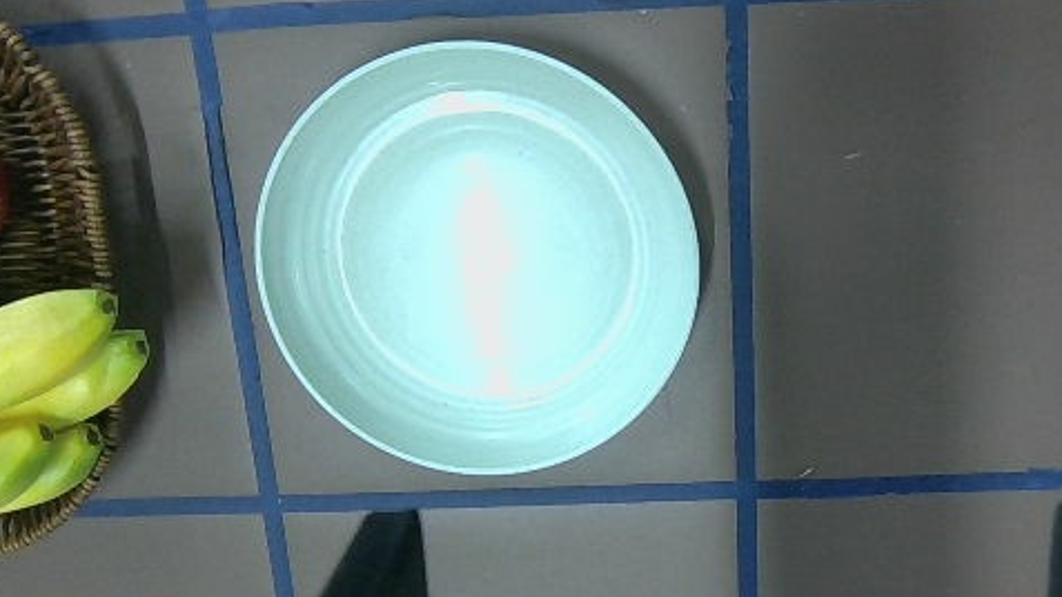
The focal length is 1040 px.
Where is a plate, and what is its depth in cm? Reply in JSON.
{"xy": [477, 239], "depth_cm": 47.6}
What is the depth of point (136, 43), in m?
0.47
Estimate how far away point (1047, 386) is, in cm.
49.6
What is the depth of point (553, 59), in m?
0.43
